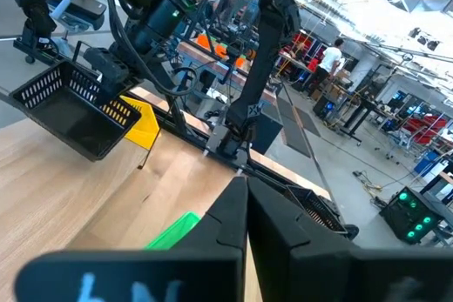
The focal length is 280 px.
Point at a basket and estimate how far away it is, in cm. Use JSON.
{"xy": [74, 106], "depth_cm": 47.7}
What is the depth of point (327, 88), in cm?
511.8
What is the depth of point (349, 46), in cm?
494.5
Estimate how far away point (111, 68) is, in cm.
38.5
